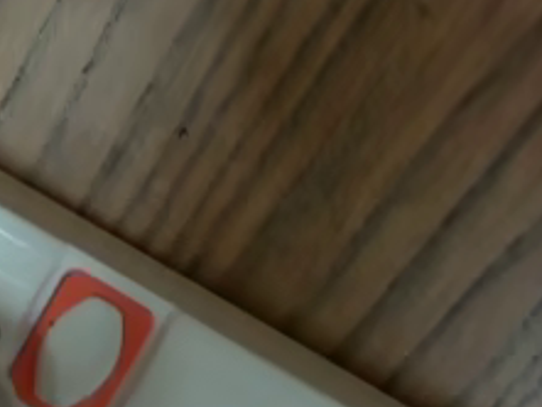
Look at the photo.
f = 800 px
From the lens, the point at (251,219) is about 13.6 centimeters away.
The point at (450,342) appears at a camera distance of 14.2 centimeters.
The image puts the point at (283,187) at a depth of 13.6 centimeters.
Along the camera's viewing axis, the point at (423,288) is 14.0 centimeters out.
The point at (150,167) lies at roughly 13.4 centimeters from the camera.
